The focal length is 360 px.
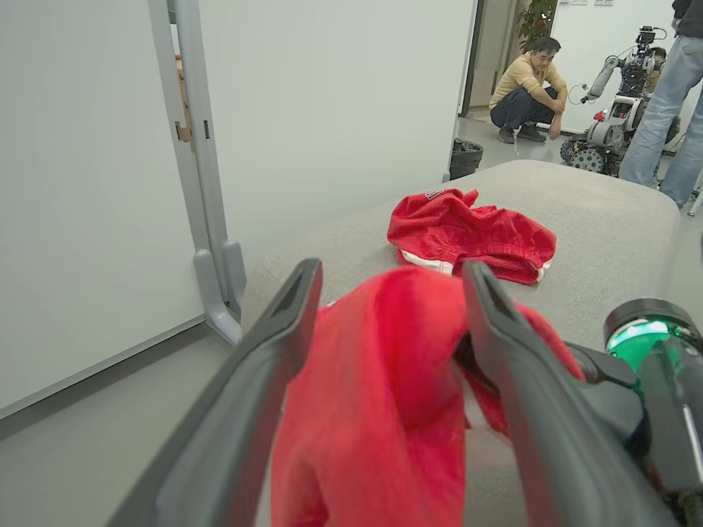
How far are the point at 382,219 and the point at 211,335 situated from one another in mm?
533

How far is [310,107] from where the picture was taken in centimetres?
86.1

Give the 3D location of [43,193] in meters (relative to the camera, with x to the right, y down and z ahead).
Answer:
(-0.469, -0.107, 0.566)

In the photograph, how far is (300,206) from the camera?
0.950 meters

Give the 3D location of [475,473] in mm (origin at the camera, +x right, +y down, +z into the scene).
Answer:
(118, 200, 336)

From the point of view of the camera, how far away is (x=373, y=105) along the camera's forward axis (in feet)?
3.301

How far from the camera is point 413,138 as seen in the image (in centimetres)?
120.8

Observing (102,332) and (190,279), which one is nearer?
(102,332)

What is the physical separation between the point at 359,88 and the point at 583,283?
0.745 meters

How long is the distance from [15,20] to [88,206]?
0.882 ft

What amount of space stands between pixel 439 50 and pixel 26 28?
105.7 centimetres

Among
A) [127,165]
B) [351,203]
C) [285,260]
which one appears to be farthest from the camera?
[351,203]

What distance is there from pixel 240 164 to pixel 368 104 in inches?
16.61

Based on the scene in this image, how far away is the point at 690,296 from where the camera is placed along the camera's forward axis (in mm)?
1095

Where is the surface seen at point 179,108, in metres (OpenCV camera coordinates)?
(-0.309, -0.281, 0.660)

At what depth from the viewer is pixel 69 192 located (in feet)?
1.934

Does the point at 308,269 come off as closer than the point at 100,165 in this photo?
Yes

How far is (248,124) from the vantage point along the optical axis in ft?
2.510

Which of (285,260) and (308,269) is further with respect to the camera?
(285,260)

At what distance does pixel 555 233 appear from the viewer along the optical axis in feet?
2.034

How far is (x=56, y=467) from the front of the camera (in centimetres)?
62.4

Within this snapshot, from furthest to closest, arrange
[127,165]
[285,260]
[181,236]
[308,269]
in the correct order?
[181,236], [127,165], [285,260], [308,269]

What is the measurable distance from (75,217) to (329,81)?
0.603 meters
